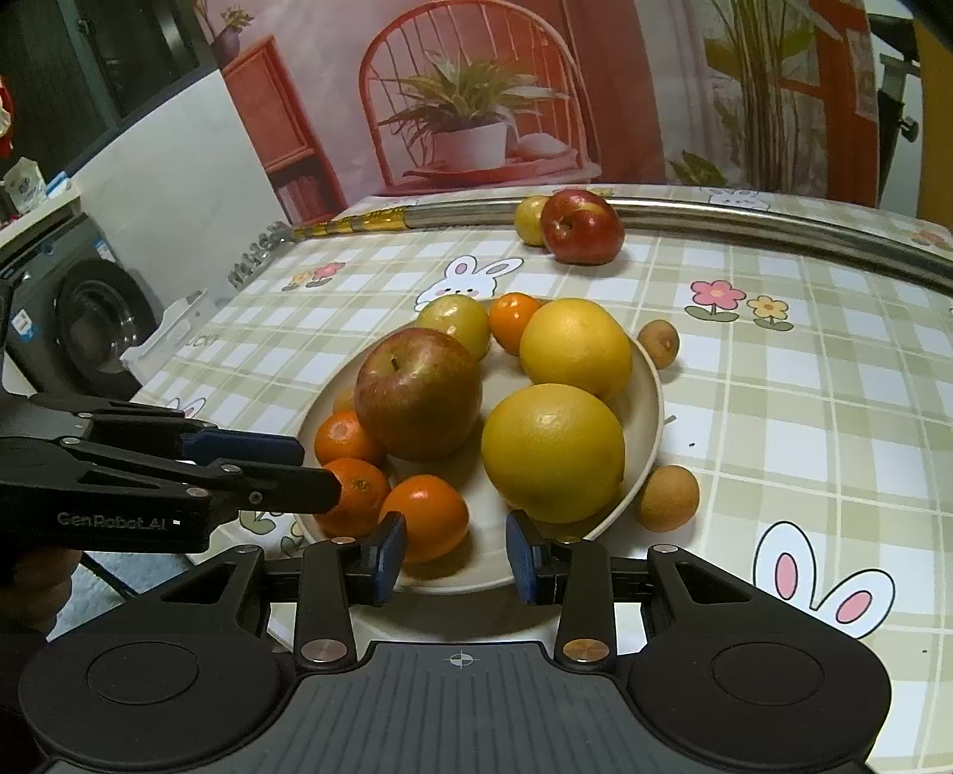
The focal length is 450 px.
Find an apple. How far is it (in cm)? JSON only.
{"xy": [418, 390], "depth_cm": 20.1}
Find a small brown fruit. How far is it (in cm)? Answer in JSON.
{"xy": [670, 495], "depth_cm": 16.8}
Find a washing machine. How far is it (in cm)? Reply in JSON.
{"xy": [81, 310], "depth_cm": 112.2}
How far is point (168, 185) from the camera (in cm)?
115.8
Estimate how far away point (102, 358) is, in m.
1.203
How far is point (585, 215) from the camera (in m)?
0.316
